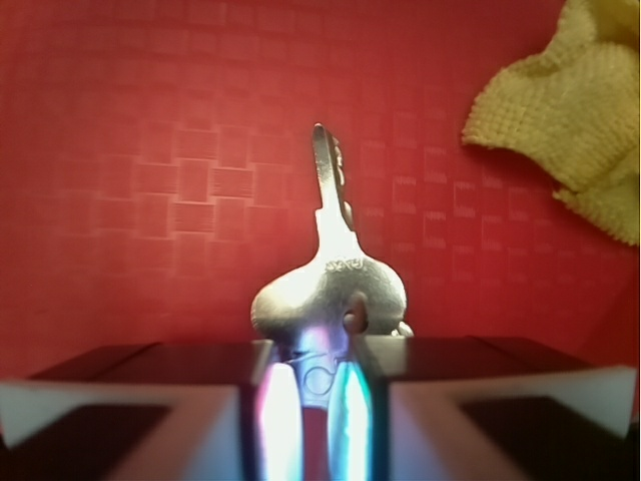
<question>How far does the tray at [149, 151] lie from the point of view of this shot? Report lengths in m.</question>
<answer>0.077</answer>
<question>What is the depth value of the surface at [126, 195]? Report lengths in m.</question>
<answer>0.075</answer>
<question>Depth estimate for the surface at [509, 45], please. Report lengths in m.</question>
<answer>0.089</answer>
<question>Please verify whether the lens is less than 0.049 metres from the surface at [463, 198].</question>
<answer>no</answer>
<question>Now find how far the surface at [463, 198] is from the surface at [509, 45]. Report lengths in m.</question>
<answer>0.049</answer>
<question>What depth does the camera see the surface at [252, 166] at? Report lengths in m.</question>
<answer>0.079</answer>
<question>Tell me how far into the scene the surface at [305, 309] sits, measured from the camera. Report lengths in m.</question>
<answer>0.076</answer>
